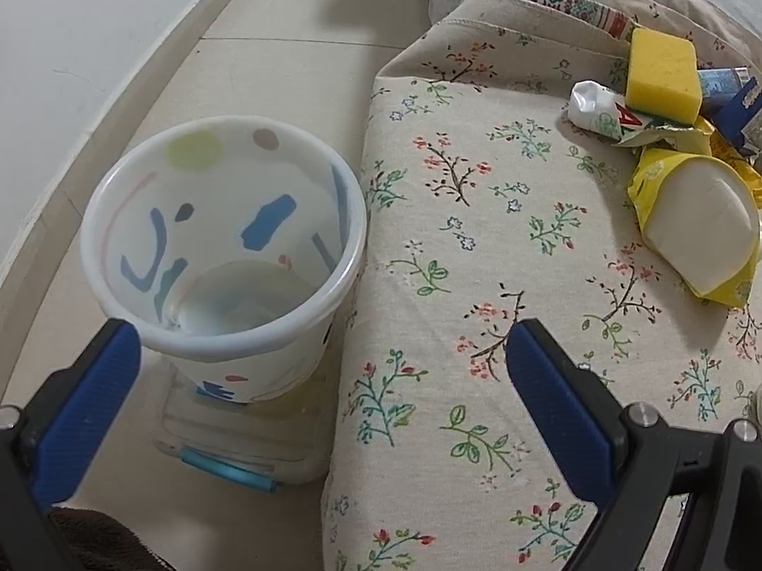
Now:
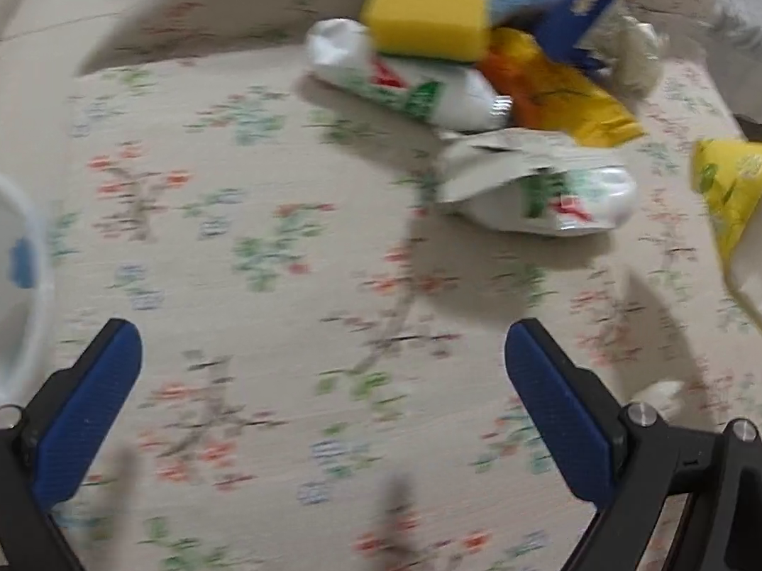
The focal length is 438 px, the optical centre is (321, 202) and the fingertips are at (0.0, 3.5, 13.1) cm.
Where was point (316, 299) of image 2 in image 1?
[579, 266]
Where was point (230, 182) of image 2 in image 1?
[519, 179]
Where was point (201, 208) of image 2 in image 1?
[501, 190]
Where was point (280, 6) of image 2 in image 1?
[548, 64]
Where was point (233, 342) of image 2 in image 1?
[526, 283]
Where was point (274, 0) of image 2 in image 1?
[544, 58]
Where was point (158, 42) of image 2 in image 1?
[455, 68]
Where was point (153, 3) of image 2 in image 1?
[460, 37]
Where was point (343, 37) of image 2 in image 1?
[593, 95]
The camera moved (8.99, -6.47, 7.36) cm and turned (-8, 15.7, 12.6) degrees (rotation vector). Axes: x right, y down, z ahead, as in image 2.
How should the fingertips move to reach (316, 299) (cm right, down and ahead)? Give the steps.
Same point in image 1: (579, 266)
Lens distortion: noticeable, but triangulation still works here
Corrected for the turn = (579, 266) rotated by (8, -15.7, -12.6) degrees = (437, 162)
Parallax in y = 162 - 299 = -137 px
Pixels from centre = 162 - 202 = -40 px
Depth = (focal length · move down - pixels from centre · move ahead) / parallax = (438 · (-6.47) - (-40) · 7.36) / (-137) = (-2833.86 - (-294.4)) / (-137) = -2539.46 / (-137) = 18.5 cm
Right of the camera = (x - centre x) · depth / focal length = (316 - 321) · 18.5 / 438 = -0.2 cm
Down from the camera = (y - centre y) · depth / focal length = (299 - 202) · 18.5 / 438 = 4.1 cm
Offset = (right, down, depth) - fingertips = (-0.2, 4.1, 18.5) - (0.0, 3.5, 13.1) = (-0.2, 0.6, 5.4) cm
Between the fingers? no
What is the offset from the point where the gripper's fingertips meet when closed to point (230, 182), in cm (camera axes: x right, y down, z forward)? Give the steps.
Same point in image 1: (519, 179)
Lens distortion: too large to triangulate
Estimated depth ≈ 21.3 cm
Right of the camera = (x - centre x) · depth / focal length = (230 - 321) · 21.3 / 438 = -4.4 cm
Down from the camera = (y - centre y) · depth / focal length = (182 - 202) · 21.3 / 438 = -1.0 cm
Offset = (right, down, depth) - fingertips = (-4.4, -1.0, 21.3) - (0.0, 3.5, 13.1) = (-4.4, -4.5, 8.2) cm
Between the fingers? no
